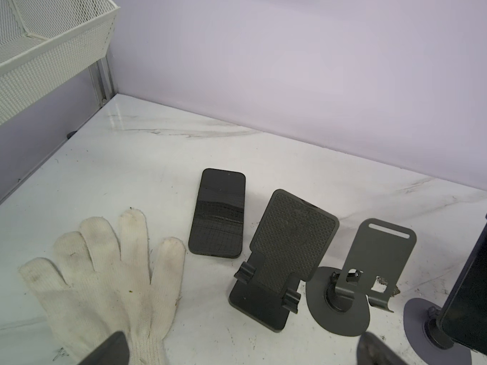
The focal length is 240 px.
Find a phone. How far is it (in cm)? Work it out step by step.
Position in the image: (219, 210)
Endpoints: (194, 210), (243, 216)
Apparent size = √((243 − 194)² + (216 − 210)²) = 49 px
Actual size ≈ 7.3 cm
Distance = focal length × actual size ÷ apparent size = 240 × 7.3 ÷ 49 = 35.8 cm
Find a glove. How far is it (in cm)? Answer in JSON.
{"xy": [102, 298], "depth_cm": 25.8}
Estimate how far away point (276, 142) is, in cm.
49.4
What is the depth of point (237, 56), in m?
0.46
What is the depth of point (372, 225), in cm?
24.4
